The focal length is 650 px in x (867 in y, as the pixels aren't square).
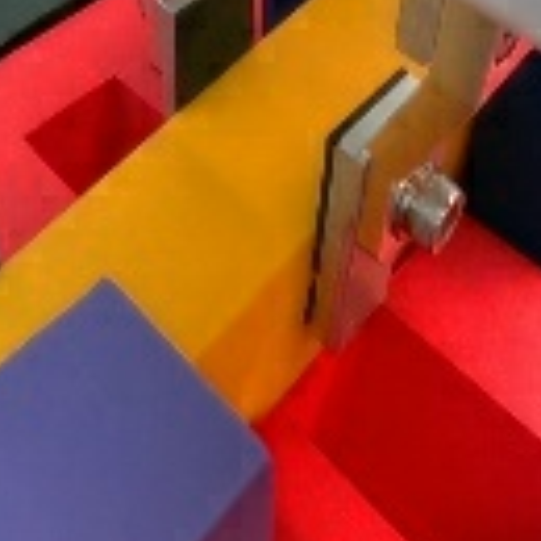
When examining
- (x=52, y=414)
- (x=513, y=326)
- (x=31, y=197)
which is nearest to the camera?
(x=52, y=414)

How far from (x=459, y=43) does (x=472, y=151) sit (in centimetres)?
6.9

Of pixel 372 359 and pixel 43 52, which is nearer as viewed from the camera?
pixel 372 359

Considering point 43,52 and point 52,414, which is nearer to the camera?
point 52,414

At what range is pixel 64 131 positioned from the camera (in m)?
0.201

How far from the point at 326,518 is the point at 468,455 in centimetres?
4.4

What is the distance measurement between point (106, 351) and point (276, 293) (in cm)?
4.8

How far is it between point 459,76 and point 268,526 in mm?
61

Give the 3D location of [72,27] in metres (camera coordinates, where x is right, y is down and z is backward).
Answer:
(-0.067, -0.061, -0.222)

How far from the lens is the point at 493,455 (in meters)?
0.148

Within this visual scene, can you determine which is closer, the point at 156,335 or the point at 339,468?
the point at 156,335

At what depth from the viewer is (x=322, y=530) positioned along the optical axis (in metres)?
0.124

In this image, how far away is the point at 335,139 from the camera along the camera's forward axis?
111 mm

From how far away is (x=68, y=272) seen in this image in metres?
0.115

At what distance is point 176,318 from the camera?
4.32 inches

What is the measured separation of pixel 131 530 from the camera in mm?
65

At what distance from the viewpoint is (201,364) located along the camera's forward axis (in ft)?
0.354

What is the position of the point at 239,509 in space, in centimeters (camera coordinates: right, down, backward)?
(-0.3, 1.9, -6.8)

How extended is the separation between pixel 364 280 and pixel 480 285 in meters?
0.047

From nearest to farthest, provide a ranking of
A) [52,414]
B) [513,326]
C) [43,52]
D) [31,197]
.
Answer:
1. [52,414]
2. [513,326]
3. [31,197]
4. [43,52]

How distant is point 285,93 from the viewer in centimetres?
14.2

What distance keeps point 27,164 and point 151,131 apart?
39mm

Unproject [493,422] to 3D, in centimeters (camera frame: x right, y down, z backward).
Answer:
(4.9, 2.5, -14.4)
